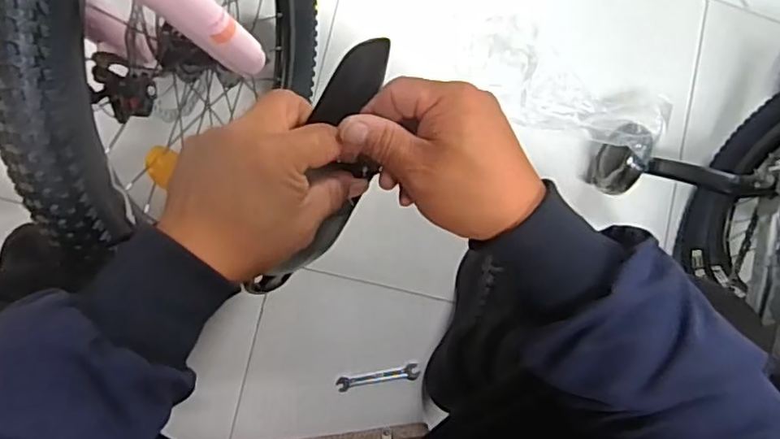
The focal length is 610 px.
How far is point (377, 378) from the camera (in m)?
0.894
